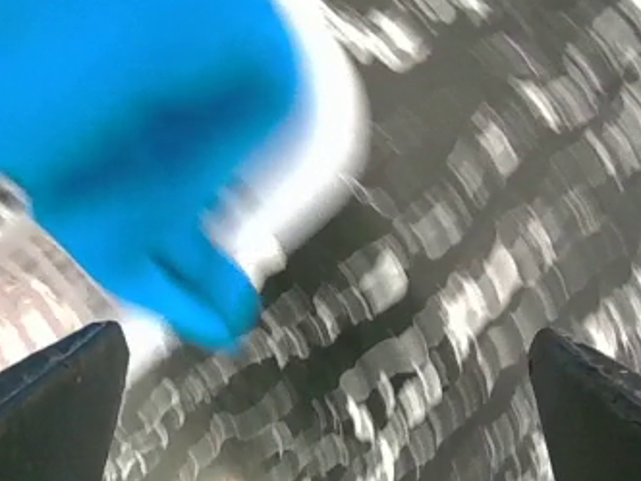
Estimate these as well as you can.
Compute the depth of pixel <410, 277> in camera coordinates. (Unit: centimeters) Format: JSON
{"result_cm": 41.5}
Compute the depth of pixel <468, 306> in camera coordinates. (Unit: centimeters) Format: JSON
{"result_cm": 43.6}
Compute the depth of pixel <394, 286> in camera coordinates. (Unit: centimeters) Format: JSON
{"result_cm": 41.1}
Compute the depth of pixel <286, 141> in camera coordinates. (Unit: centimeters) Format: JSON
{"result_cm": 26.3}
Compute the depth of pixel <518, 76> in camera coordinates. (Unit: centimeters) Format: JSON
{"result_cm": 43.3}
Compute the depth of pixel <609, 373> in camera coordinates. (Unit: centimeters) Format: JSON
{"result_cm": 11.8}
